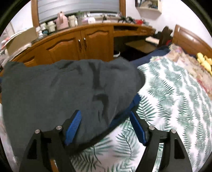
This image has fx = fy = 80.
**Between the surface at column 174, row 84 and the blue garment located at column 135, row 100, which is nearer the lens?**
The blue garment located at column 135, row 100.

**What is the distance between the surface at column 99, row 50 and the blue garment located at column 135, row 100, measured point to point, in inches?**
29.7 inches.

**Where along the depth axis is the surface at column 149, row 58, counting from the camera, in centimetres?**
56.4 centimetres.

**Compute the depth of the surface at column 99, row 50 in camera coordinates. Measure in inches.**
31.4 inches.

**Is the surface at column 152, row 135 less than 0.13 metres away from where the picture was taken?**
Yes.

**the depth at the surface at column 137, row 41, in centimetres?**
106.4 centimetres.

